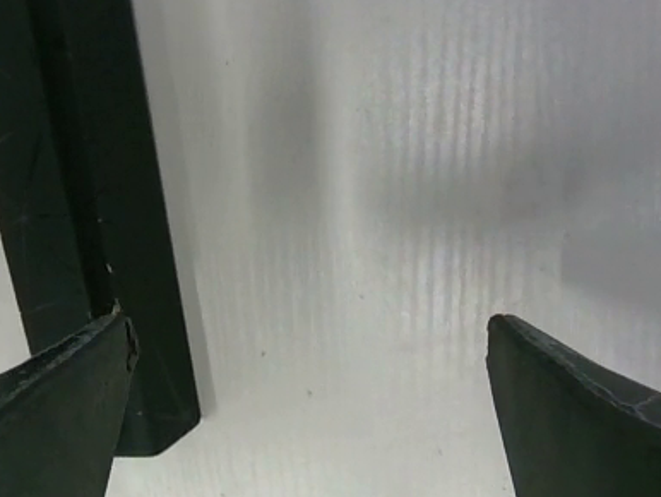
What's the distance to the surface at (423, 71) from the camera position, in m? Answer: 0.167
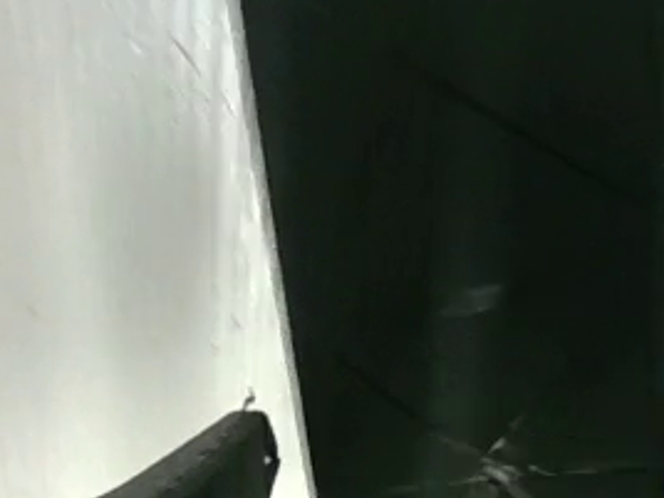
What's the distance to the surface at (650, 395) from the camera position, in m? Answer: 0.125
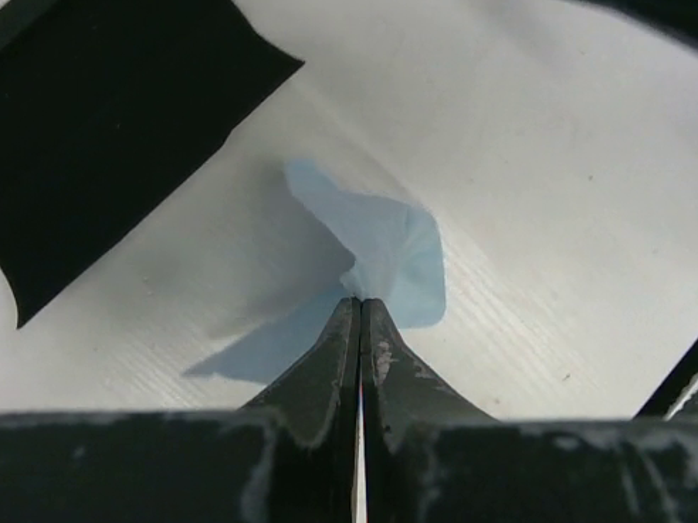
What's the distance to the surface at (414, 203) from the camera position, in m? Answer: 0.275
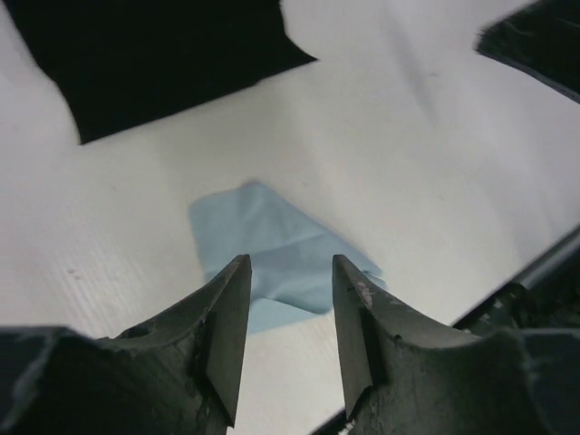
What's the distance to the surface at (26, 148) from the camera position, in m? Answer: 0.209
